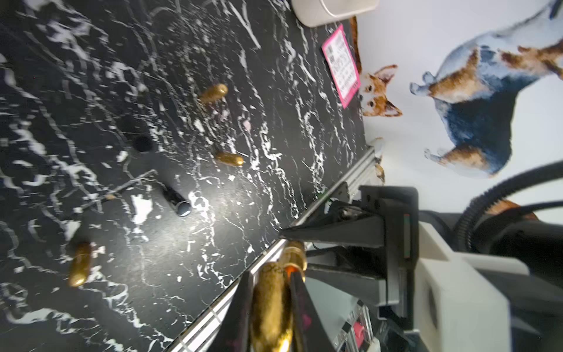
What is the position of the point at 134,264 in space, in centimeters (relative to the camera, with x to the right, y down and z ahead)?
(-20.6, 12.8, 28.8)

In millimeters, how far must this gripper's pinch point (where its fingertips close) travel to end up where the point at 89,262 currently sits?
249

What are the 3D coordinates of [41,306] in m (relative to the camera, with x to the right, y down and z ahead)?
(-0.278, 0.151, 0.234)

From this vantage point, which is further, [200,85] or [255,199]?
[255,199]

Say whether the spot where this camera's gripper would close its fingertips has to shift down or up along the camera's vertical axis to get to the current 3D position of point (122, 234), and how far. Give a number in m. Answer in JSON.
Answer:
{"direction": "down", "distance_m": 0.031}

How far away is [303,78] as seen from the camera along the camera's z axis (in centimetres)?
45.7

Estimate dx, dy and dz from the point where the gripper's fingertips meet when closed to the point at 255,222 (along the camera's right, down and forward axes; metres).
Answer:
(-0.042, 0.050, 0.323)

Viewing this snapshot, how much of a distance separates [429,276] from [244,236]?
352mm

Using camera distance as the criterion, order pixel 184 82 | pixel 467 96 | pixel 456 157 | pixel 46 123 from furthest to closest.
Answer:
1. pixel 456 157
2. pixel 467 96
3. pixel 184 82
4. pixel 46 123

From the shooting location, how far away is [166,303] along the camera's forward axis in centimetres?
32.4

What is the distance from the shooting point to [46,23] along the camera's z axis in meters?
0.210

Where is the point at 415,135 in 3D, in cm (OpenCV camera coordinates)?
(42.9, -10.3, 59.8)

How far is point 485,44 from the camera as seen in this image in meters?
0.423

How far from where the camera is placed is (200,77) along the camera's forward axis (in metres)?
0.315

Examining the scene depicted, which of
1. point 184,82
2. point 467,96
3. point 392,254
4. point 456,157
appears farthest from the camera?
point 456,157

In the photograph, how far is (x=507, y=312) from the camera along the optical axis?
6.9cm

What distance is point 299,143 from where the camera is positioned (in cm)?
47.2

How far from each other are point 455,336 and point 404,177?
28.44 inches

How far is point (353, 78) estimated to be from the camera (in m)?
0.577

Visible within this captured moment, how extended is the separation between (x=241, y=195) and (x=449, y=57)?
576 mm

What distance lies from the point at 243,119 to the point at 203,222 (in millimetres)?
190

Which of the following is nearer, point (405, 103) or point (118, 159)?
point (118, 159)

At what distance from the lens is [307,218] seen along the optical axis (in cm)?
51.6

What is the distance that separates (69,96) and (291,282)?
1.019ft

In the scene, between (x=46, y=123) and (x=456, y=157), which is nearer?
(x=46, y=123)

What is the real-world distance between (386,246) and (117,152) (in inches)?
12.68

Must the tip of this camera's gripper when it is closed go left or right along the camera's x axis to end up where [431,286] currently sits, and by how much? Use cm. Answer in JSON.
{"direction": "right", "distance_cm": 6.8}
